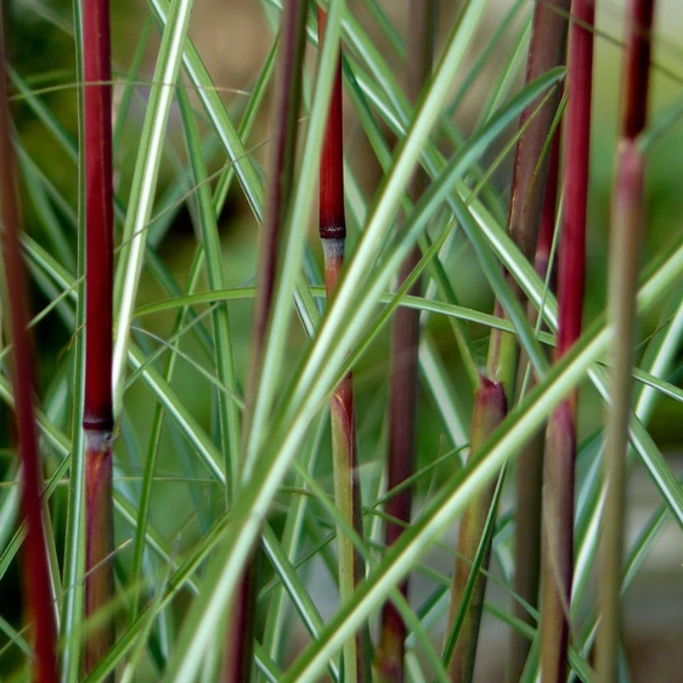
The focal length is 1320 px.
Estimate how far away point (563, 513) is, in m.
0.368
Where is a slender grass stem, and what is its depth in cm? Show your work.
Location: (621, 321)
Opposite edges: (607, 681), (641, 0)
Size in pixels = √((641 - 607)² + (681 - 0)²) = 682 px
Actual size ≈ 14.0 cm
Distance = focal length · actual size / size in pixels = 1320 · 14.0 / 682 = 27.1 cm
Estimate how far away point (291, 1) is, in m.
0.293
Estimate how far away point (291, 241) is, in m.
0.306
